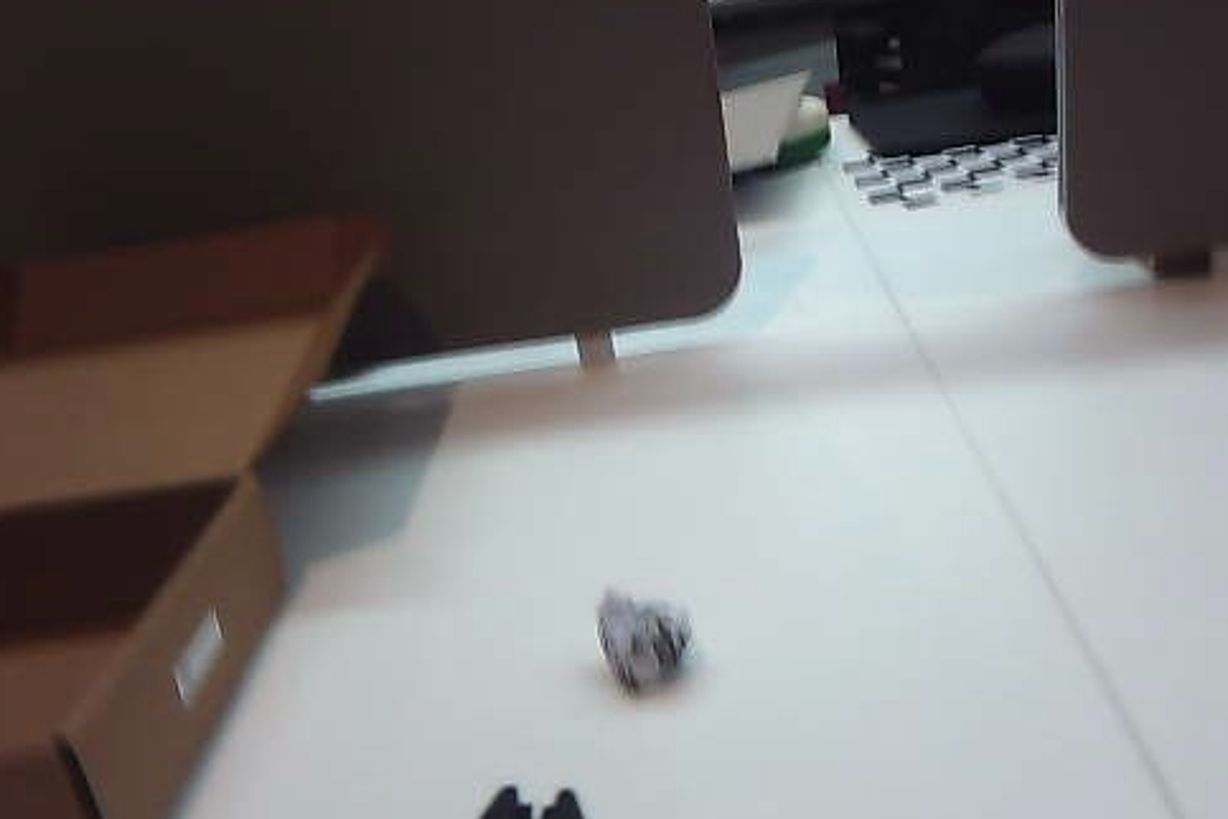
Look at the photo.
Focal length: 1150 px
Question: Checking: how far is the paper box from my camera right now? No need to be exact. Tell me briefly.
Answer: 21 in from the camera.

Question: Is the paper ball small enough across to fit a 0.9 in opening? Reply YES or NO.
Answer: NO.

